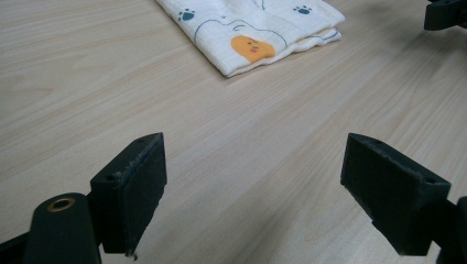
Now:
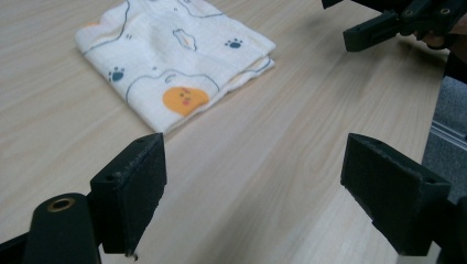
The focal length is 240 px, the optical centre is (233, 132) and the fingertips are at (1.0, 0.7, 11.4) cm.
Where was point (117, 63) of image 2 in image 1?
[188, 5]
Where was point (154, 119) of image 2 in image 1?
[222, 58]
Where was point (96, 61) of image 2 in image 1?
[167, 1]
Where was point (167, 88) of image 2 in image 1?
[236, 35]
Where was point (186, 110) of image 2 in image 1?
[253, 57]
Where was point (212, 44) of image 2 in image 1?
[280, 7]
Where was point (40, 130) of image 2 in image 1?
[108, 52]
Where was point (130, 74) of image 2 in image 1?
[200, 16]
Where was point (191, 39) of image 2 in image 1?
[259, 0]
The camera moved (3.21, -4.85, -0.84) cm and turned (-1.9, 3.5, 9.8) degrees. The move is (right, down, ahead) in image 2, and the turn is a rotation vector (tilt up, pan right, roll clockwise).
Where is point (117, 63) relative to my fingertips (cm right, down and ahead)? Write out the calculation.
Match in image 1: (188, 5)
Lens distortion: small
With the camera's turn undone = (188, 5) rotated by (1.9, -3.5, -9.8) degrees = (149, 4)
Disparity in y = 4 - 63 = -59 px
Pixels from centre = 4 - 132 = -128 px
Depth = (focal length × move down - pixels from centre × move ahead) / disparity = (240 × (-4.85) - (-128) × (-0.84)) / (-59) = (-1164 - 107.52) / (-59) = -1271.52 / (-59) = 21.6 cm
Right of the camera = (x - centre x) × depth / focal length = (117 - 233) × 21.6 / 240 = -10.4 cm
Down from the camera = (y - centre y) × depth / focal length = (63 - 132) × 21.6 / 240 = -6.2 cm
From the fingertips = (right, down, depth) - fingertips = (-10.4, -6.2, 21.6) - (1.0, 0.7, 11.4) = (-11.4, -6.9, 10.2) cm
Between the fingers? no
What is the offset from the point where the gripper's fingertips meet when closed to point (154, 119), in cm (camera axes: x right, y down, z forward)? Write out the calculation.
Match in image 1: (222, 58)
Lens distortion: small
With the camera's turn undone = (222, 58) rotated by (1.9, -3.5, -9.8) degrees = (194, 53)
Disparity in y = 53 - 119 = -66 px
Pixels from centre = 53 - 132 = -79 px
Depth = (focal length × move down - pixels from centre × move ahead) / disparity = (240 × (-4.85) - (-79) × (-0.84)) / (-66) = (-1164 - 66.36) / (-66) = -1230.36 / (-66) = 18.6 cm
Right of the camera = (x - centre x) × depth / focal length = (154 - 233) × 18.6 / 240 = -6.1 cm
Down from the camera = (y - centre y) × depth / focal length = (119 - 132) × 18.6 / 240 = -1.0 cm
From the fingertips = (right, down, depth) - fingertips = (-6.1, -1.0, 18.6) - (1.0, 0.7, 11.4) = (-7.1, -1.7, 7.2) cm
Between the fingers? no
